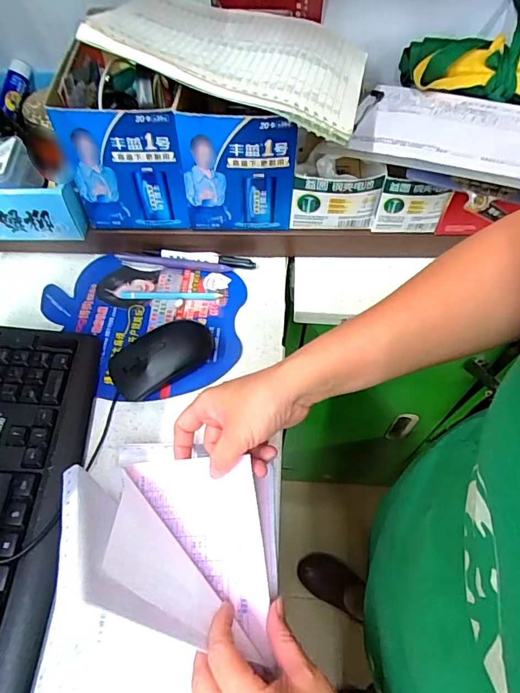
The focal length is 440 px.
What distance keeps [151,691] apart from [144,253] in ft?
1.448

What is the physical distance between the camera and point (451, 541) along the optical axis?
0.781 ft

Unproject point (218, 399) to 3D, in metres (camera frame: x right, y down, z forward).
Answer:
(-0.033, 0.042, 0.349)

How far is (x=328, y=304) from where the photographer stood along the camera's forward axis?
526 mm

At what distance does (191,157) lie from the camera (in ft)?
1.472

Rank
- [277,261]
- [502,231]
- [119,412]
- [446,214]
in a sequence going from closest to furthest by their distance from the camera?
[502,231], [119,412], [446,214], [277,261]

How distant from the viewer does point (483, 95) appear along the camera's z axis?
49.9cm

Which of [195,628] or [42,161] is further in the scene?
[42,161]

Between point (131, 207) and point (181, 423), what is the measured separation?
0.887 ft

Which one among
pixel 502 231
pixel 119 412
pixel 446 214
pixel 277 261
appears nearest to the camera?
pixel 502 231

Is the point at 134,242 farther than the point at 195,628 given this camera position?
Yes

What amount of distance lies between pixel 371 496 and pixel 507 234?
1.004m

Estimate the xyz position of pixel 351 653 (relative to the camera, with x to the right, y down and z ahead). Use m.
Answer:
(0.202, 0.674, 0.973)

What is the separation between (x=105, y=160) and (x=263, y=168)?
0.163m

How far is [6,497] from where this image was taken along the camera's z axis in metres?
0.377

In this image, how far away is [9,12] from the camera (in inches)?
21.09

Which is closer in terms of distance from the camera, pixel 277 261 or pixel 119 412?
pixel 119 412

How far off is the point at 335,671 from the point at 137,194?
1.023m

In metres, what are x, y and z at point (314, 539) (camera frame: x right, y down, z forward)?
(0.139, 0.493, 1.133)

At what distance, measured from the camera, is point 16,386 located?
42.9cm

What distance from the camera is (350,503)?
1.163m

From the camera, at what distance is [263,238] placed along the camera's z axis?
544mm

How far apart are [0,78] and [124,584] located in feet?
2.144
